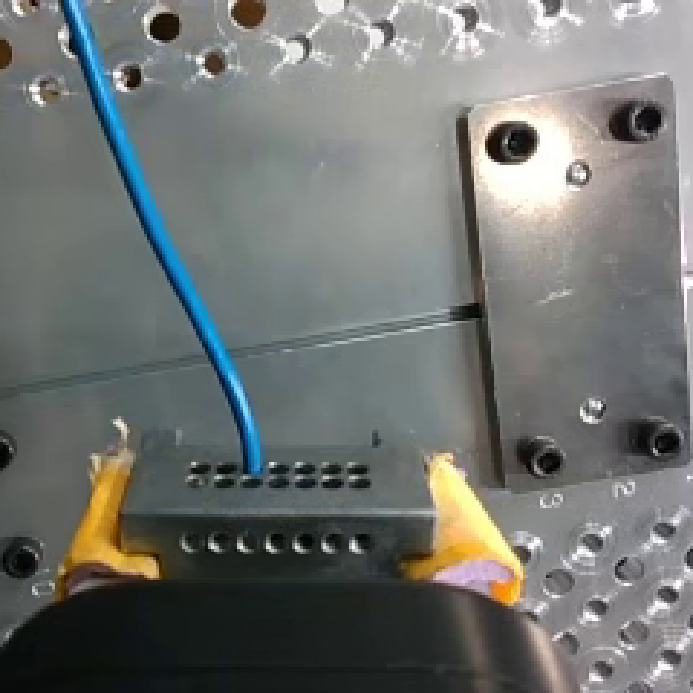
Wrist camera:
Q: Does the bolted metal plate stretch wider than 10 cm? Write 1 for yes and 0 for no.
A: 0
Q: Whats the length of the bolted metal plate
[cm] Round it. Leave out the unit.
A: 10
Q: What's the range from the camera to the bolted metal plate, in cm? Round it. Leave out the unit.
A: 22
